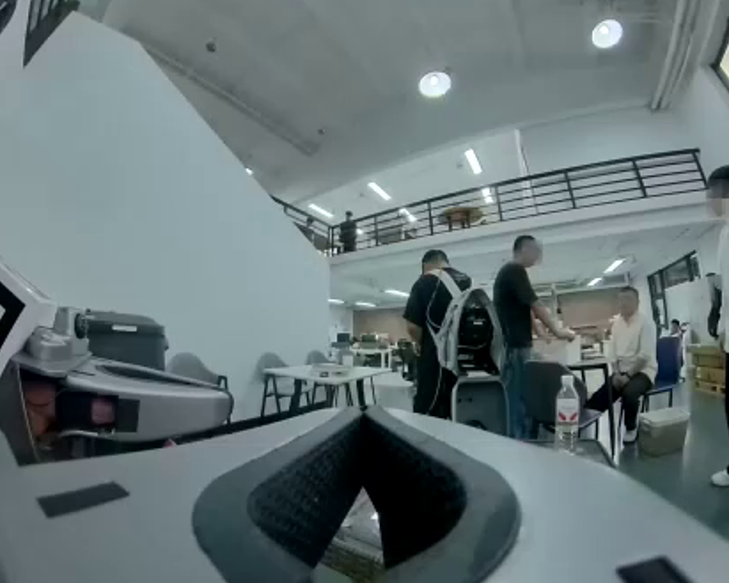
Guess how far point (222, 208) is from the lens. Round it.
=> 246 centimeters
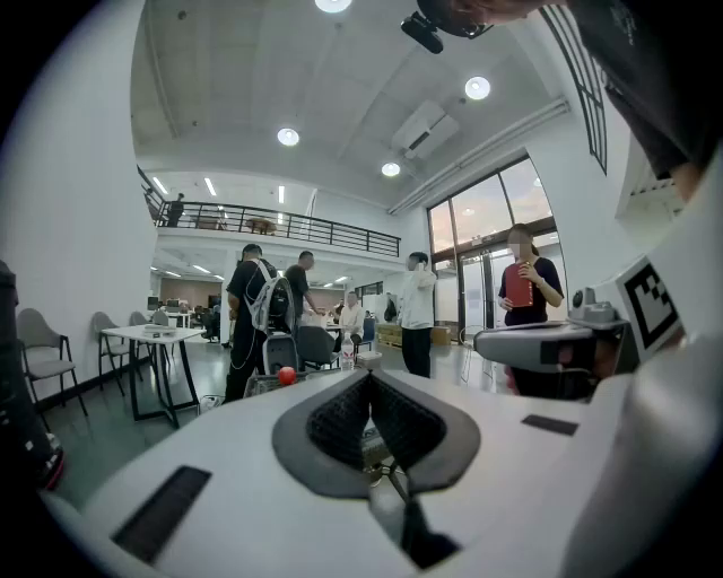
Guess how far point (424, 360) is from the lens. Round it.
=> 188 centimeters
